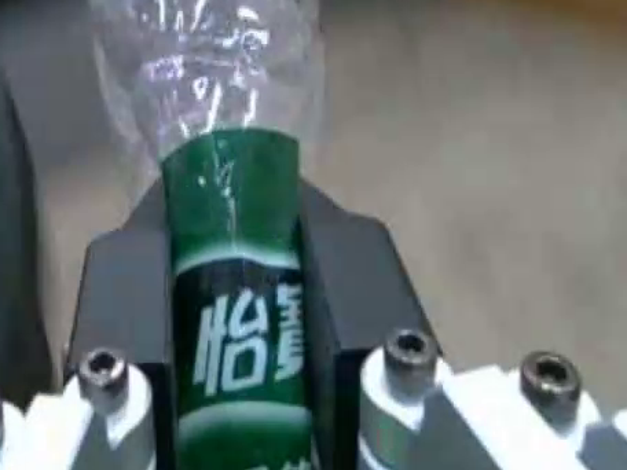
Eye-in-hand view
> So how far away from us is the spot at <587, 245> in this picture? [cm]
78.6 centimeters
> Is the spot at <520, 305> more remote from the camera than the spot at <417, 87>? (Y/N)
N
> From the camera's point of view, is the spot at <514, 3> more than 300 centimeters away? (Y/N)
N
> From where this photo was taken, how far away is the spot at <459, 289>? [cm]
73.6 centimeters
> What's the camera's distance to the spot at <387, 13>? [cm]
127.5 centimeters
